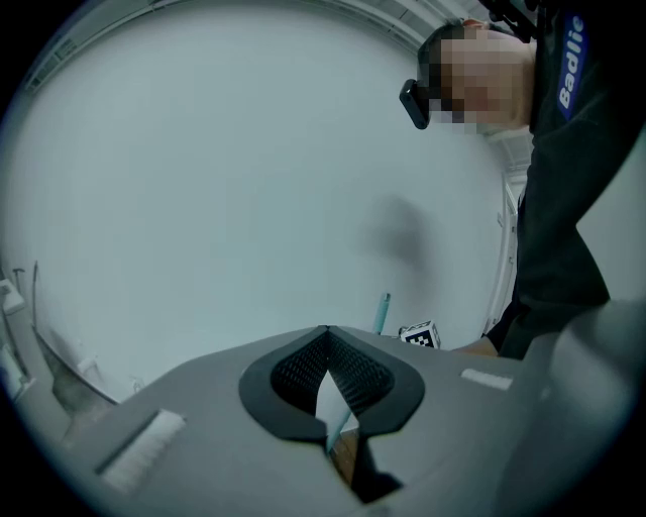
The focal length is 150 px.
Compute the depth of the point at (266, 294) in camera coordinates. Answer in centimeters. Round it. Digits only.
41
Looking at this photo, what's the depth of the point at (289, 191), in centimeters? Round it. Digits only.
40
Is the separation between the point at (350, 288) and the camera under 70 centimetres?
yep
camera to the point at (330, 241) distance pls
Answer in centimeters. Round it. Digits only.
46
